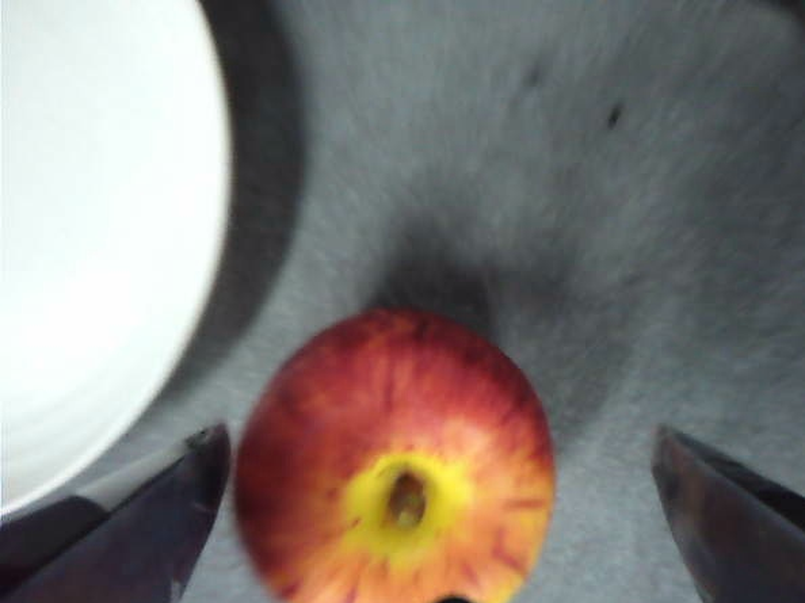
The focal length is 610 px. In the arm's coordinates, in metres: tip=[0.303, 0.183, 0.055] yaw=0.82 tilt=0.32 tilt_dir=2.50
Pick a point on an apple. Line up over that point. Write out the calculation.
Apple: at (396, 466)
Going straight down, the gripper lands at: (443, 441)
Offset right in the image ≈ -0.009 m
Offset up in the image ≈ -0.002 m
Image right, in the arm's axes = (cos(yaw), sin(yaw)) = (cos(0.82), sin(0.82)) = (0.682, 0.731)
Image up, in the arm's axes = (-sin(yaw), cos(yaw)) = (-0.731, 0.682)
Move = offset right × image right + offset up × image up = -0.009 × (0.682, 0.731) + (-0.002) × (-0.731, 0.682) = (-0.005, -0.008) m
New position = tip + move = (0.303, 0.183) + (-0.005, -0.008) = (0.298, 0.175) m
Distance to move = √((-0.005)² + (-0.008)²) = 0.009 m
Already lined up (within 0.02 m)? 0.009 < 0.02, so yes
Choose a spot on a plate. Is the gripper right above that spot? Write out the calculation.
Plate: at (115, 122)
Going straight down, the gripper lands at: (443, 441)
Offset right in the image ≈ -0.091 m
Offset up in the image ≈ 0.077 m
Image right, in the arm's axes = (cos(yaw), sin(yaw)) = (cos(0.82), sin(0.82)) = (0.682, 0.731)
Image up, in the arm's axes = (-sin(yaw), cos(yaw)) = (-0.731, 0.682)
Move = offset right × image right + offset up × image up = -0.091 × (0.682, 0.731) + 0.077 × (-0.731, 0.682) = (-0.118, -0.014) m
New position = tip + move = (0.303, 0.183) + (-0.118, -0.014) = (0.185, 0.169) m
Distance to move = √((-0.118)² + (-0.014)²) = 0.119 m
Lined up (within 0.02 m)? 0.119 ≥ 0.02, so no
